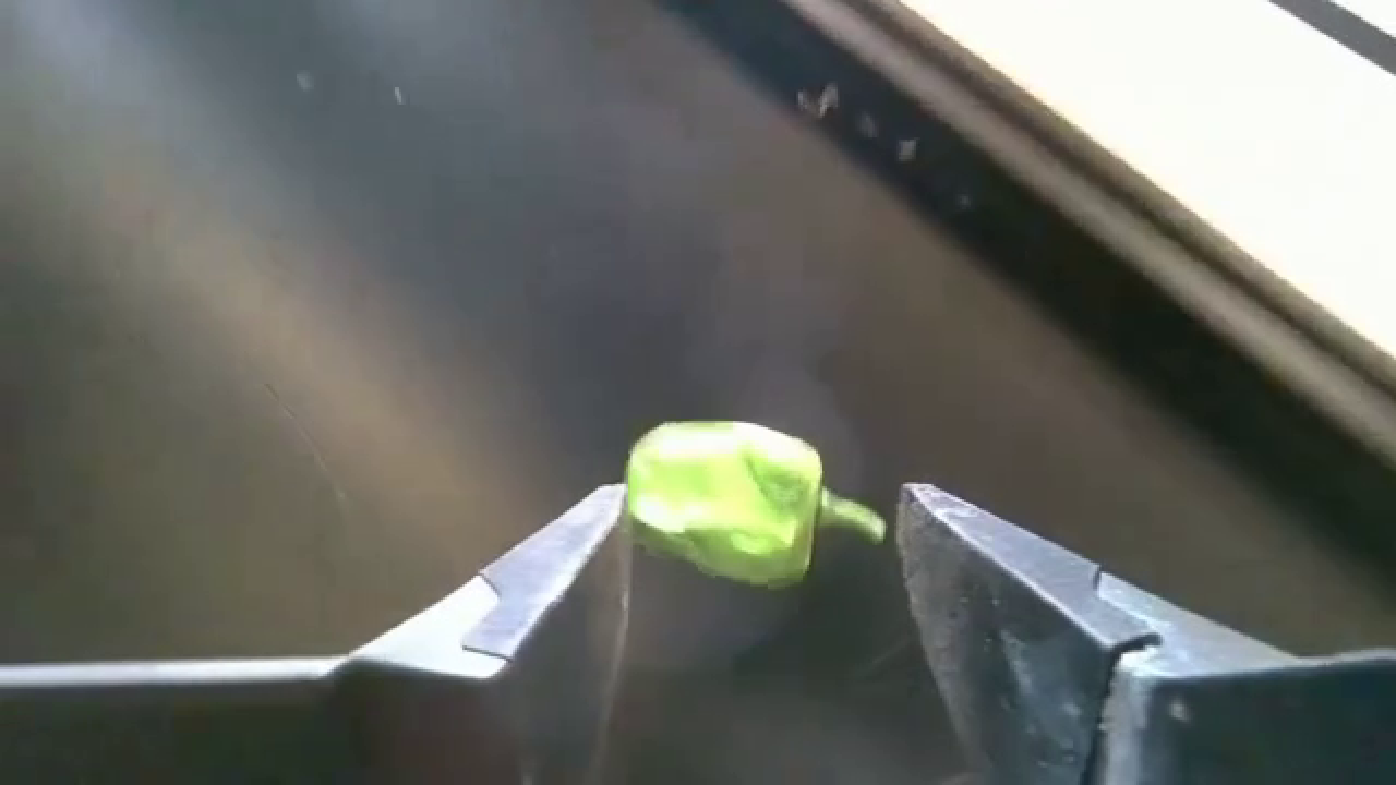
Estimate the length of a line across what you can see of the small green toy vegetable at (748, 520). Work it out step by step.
True span ≈ 2.5 cm
Opposite edges: (729, 578), (777, 433)
Span in pixels = √((777 - 729)² + (578 - 433)²) = 153 px
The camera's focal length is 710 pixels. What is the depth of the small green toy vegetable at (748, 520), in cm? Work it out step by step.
Depth = focal length × true span / span in pixels = 710 × 2.5 / 153 = 11.6 cm
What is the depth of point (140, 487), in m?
0.146
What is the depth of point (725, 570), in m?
0.118
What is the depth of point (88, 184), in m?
0.171
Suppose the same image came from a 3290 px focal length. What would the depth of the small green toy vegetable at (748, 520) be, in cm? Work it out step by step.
Depth = focal length × true span / span in pixels = 3290 × 2.5 / 153 = 53.8 cm
